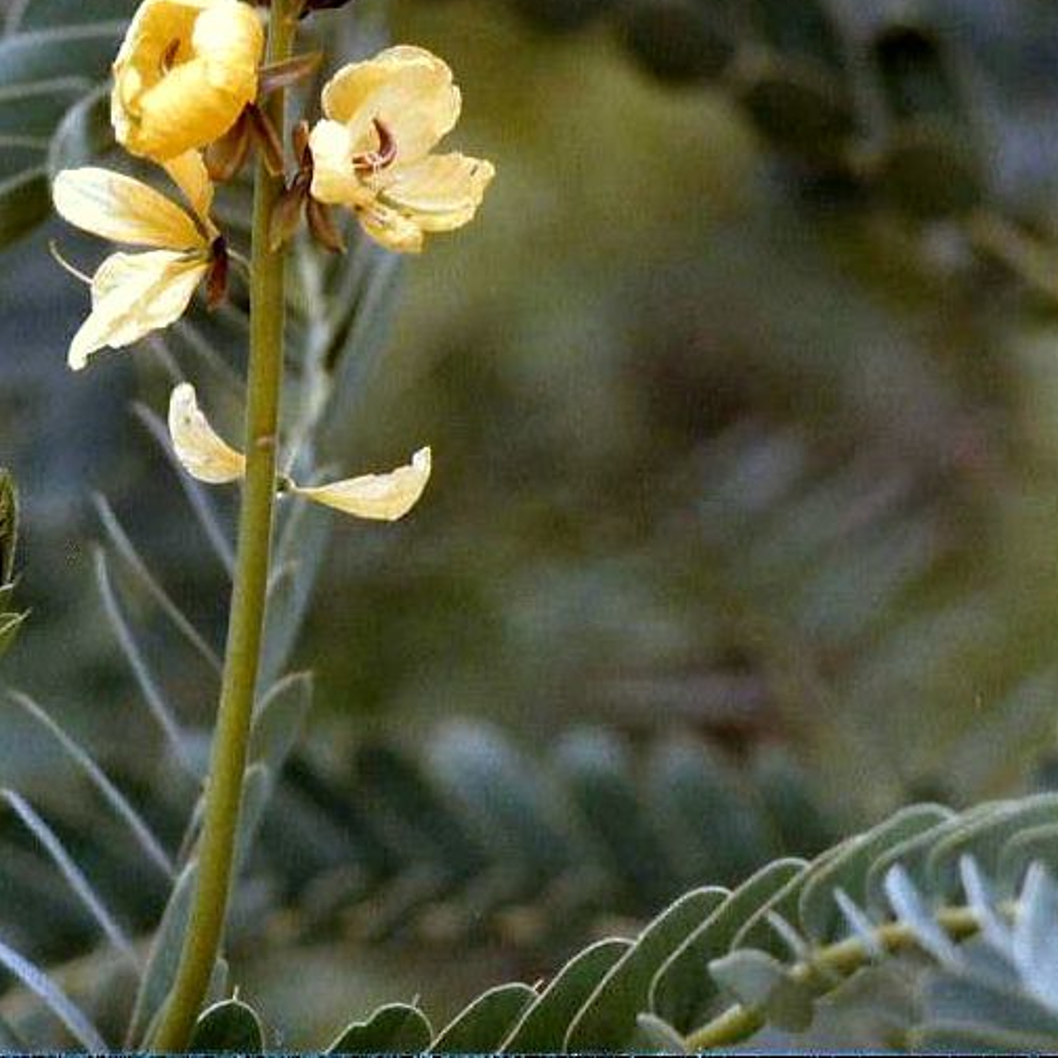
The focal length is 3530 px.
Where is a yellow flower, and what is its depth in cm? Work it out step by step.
Pixel: (332, 496)
Edge pixels: (166, 431), (416, 498)
Size in the image = √((416 - 166)² + (498 - 431)²) = 259 px
Actual size ≈ 4.1 cm
Depth = focal length · actual size / size in the image = 3530 · 4.1 / 259 = 55.9 cm
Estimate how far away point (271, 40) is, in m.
0.542
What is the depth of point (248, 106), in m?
0.540
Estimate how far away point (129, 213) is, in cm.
56.3
